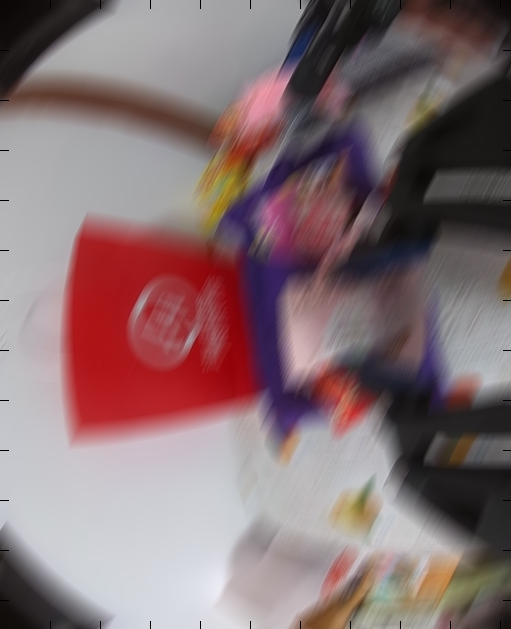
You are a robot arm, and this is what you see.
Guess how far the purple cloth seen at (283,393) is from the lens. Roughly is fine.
Somewhere near 30 cm.
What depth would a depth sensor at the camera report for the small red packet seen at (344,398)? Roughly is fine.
That's 21 cm.
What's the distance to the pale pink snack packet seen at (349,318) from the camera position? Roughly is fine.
10 cm, roughly.
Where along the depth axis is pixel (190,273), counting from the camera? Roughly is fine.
I'd estimate 29 cm.
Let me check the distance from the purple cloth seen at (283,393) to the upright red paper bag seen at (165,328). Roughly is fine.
Roughly 17 cm.
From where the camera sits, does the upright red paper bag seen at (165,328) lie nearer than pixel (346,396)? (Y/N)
N.
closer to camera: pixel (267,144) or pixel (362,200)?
Pixel (362,200) is closer.
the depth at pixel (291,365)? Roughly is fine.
Maybe 13 cm.
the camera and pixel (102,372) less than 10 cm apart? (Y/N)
N.
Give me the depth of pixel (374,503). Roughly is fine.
Maybe 22 cm.
